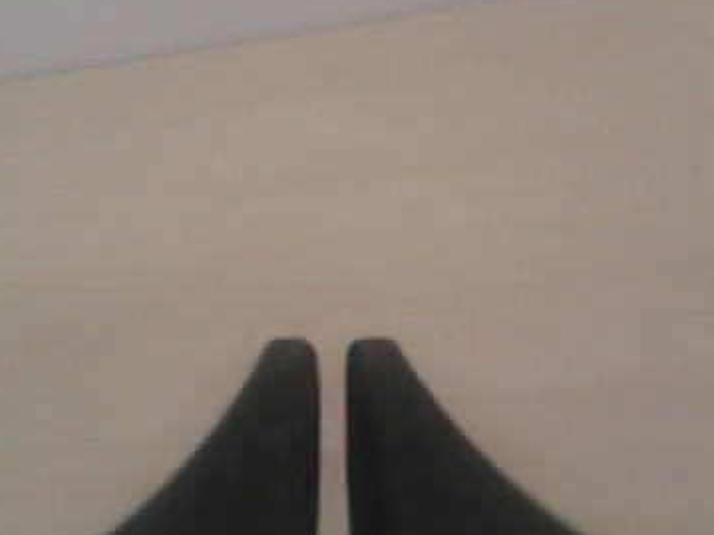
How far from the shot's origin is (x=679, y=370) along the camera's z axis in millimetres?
364

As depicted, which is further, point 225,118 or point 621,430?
point 225,118

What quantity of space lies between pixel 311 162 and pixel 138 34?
0.672 feet

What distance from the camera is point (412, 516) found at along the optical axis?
7.8 cm

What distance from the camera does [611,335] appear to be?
1.260 feet

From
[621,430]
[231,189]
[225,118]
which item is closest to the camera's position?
[621,430]

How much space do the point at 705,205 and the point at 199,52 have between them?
36.9 cm

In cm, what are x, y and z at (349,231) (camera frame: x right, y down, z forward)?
(-0.4, -1.7, 46.9)

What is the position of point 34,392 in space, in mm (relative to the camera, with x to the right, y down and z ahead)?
(-135, 52, 415)

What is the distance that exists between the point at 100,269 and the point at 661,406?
10.56 inches

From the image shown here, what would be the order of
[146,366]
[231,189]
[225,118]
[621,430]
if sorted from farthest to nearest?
[225,118] > [231,189] > [146,366] > [621,430]

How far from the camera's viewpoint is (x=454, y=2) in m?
0.648

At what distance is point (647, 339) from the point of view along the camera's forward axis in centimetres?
37.9

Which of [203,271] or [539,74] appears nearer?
[203,271]

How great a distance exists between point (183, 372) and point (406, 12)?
0.341m

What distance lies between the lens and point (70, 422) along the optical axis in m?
0.397

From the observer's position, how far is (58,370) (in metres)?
0.423

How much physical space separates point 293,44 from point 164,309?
275mm

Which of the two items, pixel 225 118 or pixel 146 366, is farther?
pixel 225 118

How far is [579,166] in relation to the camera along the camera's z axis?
0.480 meters

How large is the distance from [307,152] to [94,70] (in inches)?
8.73

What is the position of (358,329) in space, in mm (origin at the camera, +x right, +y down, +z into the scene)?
(1, 25, 411)

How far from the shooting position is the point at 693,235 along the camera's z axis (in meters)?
0.423
